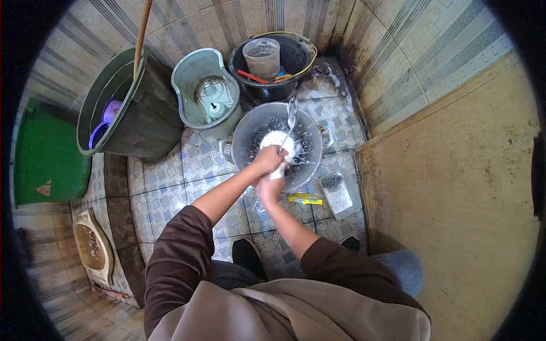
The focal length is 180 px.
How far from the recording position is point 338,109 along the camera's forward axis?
70.1 centimetres

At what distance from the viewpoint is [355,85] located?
2.103 ft

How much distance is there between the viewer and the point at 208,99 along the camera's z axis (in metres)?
0.699

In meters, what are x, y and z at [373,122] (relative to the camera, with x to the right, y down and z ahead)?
(0.380, -0.214, 0.600)

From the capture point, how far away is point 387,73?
0.408 m

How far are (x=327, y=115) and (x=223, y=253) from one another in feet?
2.388

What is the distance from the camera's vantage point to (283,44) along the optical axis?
568 millimetres

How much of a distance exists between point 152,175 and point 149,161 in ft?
0.276

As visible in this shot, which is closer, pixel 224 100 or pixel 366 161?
pixel 366 161

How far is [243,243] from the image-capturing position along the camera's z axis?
0.637 meters

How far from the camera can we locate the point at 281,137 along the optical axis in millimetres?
675

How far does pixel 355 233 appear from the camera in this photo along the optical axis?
645 millimetres

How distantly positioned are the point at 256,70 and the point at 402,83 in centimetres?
50.8

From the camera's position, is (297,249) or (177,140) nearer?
(297,249)

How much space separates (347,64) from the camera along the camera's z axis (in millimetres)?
636

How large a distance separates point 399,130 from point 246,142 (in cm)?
50.9

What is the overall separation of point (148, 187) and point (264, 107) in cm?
66.5

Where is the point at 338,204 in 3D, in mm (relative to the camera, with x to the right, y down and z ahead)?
(239, 112, 649)

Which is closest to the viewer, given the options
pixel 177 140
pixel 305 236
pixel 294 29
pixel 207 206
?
pixel 207 206

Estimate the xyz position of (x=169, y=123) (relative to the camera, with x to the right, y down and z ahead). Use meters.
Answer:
(-0.451, -0.219, 0.601)

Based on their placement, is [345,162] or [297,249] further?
[345,162]

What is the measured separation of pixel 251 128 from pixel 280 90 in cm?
20.4

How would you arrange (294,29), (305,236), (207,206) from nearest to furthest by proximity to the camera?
(207,206) < (305,236) < (294,29)
